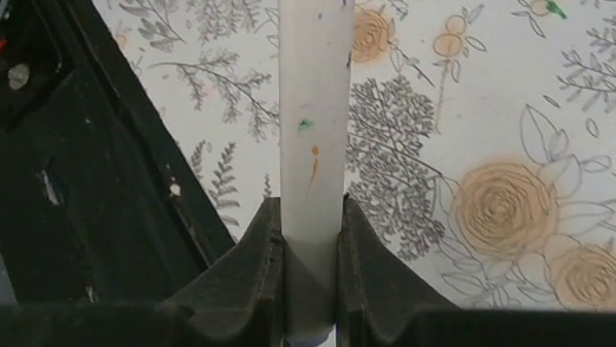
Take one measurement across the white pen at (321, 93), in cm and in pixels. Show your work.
Real size ~ 1.2 cm
Opposite edges: (280, 93), (348, 93)
Size in pixels = 348 - 280 = 68 px
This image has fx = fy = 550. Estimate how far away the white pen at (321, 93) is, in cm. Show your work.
Distance = focal length * real size / size in pixels = 550 * 1.2 / 68 = 9.7 cm
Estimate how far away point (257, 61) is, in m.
0.29
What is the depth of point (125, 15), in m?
0.35
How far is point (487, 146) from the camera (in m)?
0.23
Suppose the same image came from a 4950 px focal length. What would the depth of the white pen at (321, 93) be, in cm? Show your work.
Distance = focal length * real size / size in pixels = 4950 * 1.2 / 68 = 87.4 cm
